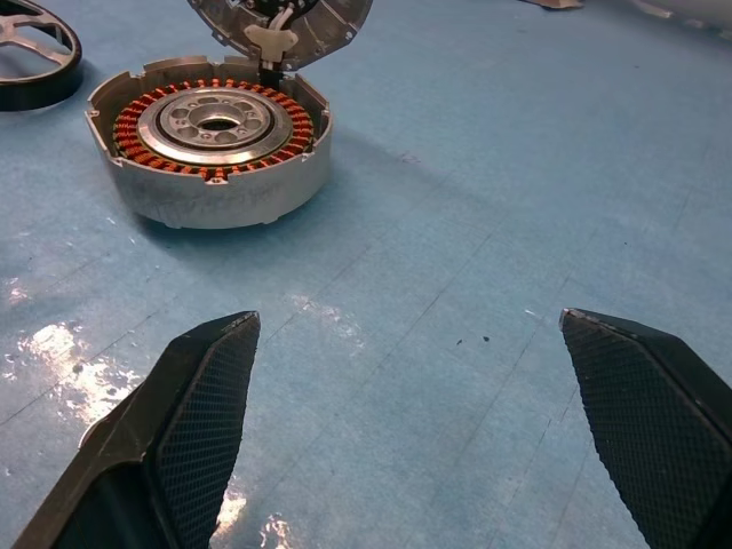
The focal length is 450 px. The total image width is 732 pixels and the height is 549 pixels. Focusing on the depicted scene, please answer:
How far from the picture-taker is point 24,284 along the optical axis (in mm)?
176

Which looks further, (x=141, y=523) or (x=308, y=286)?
(x=308, y=286)

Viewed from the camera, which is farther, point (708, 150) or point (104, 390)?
point (708, 150)

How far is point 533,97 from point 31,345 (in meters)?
0.340

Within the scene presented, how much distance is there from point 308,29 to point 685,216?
231mm

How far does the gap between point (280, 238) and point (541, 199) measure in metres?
0.148

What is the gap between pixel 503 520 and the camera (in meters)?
0.142

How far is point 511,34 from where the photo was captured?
16.05 inches

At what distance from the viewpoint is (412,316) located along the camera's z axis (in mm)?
193

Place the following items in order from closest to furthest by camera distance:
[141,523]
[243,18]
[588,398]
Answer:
[141,523]
[588,398]
[243,18]

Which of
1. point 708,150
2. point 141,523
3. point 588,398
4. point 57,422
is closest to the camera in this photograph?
point 141,523

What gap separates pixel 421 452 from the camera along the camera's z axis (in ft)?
0.512

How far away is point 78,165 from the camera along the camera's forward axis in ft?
0.742

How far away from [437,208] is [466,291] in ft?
0.178

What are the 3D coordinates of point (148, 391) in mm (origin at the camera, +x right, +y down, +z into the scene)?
(-32, 17, 67)

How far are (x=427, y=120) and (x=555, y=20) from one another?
0.260 m

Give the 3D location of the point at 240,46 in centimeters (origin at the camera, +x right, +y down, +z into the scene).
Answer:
(-5.5, -10.5, 20.4)

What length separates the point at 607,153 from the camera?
29.2 centimetres

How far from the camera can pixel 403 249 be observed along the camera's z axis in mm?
217

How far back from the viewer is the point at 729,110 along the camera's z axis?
1.146ft

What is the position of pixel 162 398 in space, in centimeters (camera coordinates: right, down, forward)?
(-2.9, 1.8, 6.6)

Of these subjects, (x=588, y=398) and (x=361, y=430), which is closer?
(x=588, y=398)

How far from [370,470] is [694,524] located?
10.1 cm
